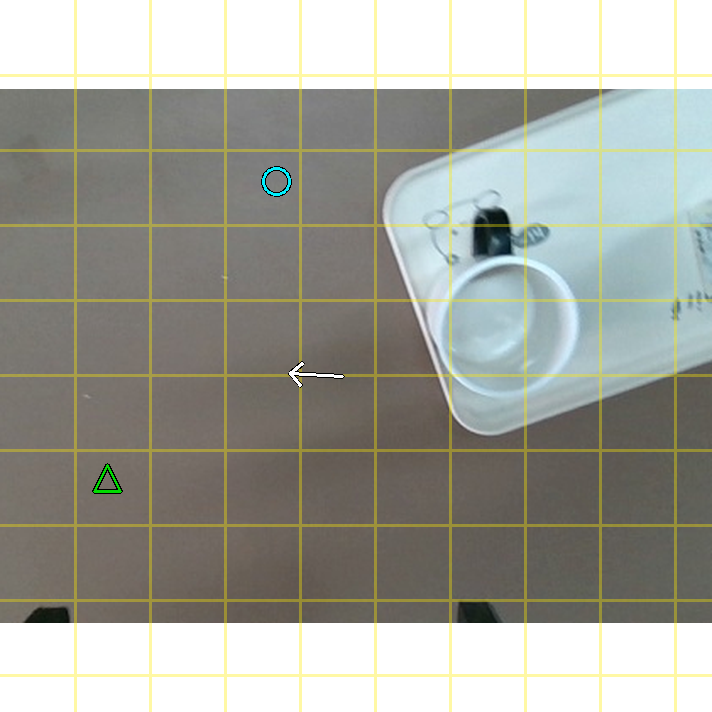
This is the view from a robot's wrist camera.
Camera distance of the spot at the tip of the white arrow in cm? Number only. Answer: 53.5
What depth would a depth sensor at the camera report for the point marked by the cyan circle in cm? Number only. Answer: 50.4
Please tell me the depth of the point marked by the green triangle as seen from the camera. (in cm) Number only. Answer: 54.6
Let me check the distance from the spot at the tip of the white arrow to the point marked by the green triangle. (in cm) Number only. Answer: 18.3
